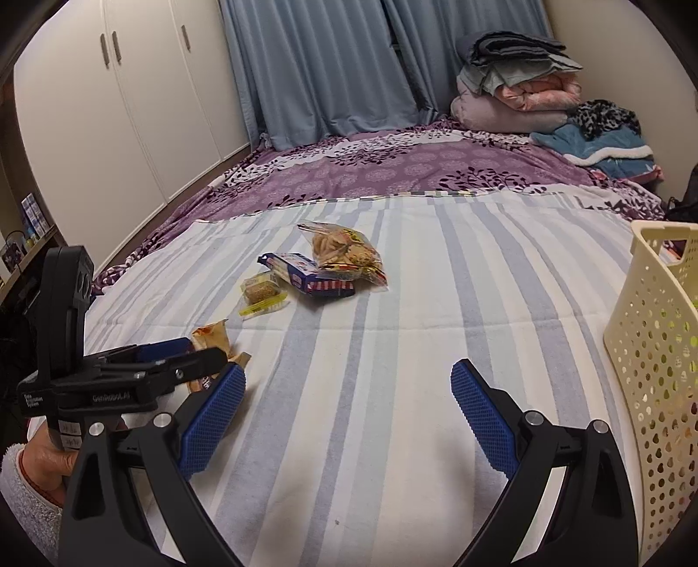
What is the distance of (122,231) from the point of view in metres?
0.655

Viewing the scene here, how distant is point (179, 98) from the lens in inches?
30.81

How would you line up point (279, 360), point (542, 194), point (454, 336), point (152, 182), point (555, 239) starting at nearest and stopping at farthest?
point (454, 336)
point (279, 360)
point (555, 239)
point (542, 194)
point (152, 182)

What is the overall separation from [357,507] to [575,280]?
285 millimetres

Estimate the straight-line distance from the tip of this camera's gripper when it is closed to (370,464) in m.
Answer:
0.078

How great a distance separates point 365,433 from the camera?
162 mm

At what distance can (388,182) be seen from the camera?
69.7 cm

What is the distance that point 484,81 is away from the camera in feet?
2.610

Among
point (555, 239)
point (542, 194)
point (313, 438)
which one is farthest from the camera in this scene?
point (542, 194)

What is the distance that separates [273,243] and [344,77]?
3.943 ft

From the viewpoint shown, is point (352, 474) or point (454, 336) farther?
point (454, 336)

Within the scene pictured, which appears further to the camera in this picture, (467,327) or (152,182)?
(152,182)

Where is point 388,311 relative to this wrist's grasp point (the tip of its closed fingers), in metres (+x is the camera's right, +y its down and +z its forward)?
(0.035, -0.015, 0.115)

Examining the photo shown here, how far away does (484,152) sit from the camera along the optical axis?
787mm

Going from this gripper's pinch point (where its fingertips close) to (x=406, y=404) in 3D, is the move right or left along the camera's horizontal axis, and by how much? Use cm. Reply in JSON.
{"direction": "right", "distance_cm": 3.9}

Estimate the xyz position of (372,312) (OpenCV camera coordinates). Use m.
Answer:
(0.022, 0.023, 0.248)

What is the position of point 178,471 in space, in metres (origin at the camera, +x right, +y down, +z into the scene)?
(-0.043, 0.047, 0.046)

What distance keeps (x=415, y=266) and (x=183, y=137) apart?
3.804 feet

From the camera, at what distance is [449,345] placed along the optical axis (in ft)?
0.656

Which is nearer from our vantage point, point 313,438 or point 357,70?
point 313,438

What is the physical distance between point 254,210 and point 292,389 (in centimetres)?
69.5

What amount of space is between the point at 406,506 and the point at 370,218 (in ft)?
1.266

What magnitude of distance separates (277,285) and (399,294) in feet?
0.434

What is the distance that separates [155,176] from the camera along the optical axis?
0.766m

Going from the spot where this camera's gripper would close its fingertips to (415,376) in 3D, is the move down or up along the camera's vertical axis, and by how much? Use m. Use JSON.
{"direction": "down", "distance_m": 0.029}

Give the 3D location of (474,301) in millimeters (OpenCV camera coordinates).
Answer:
(115, 13, 228)

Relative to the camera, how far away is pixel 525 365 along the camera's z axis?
0.166m
